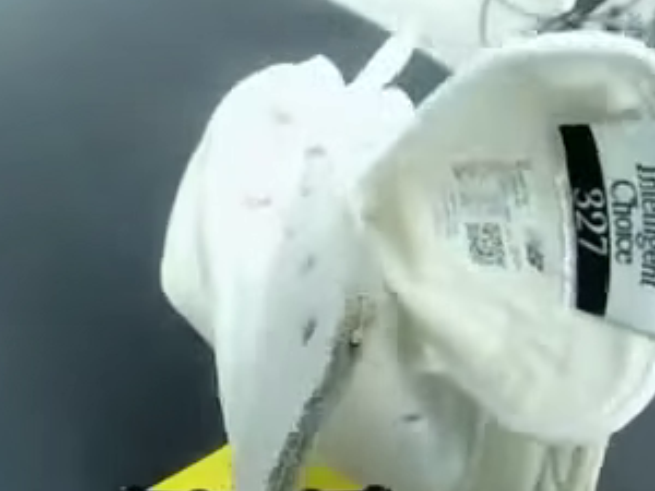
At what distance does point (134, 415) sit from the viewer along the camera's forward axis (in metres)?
0.196

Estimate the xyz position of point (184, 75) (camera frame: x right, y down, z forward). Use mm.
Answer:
(-97, -121, 298)

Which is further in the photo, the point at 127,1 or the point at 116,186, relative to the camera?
the point at 127,1

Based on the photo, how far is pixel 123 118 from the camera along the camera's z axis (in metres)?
0.280

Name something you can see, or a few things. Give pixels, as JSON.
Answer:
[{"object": "shoe", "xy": [280, 236]}]

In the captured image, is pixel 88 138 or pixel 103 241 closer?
pixel 103 241

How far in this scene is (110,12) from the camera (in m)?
0.344

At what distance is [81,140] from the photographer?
0.272m

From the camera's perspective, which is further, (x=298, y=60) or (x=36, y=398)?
(x=298, y=60)

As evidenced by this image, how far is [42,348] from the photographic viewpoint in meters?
0.208

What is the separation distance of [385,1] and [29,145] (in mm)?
1629

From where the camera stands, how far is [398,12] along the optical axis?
5.096 feet

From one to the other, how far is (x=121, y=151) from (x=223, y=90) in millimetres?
79

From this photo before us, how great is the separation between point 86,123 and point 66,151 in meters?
0.026

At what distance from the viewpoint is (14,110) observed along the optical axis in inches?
11.46

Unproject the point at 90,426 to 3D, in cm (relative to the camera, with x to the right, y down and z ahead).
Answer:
(-11.4, 8.9, 19.2)

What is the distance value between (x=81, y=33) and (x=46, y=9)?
9.0 cm

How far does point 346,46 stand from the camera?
1.016ft
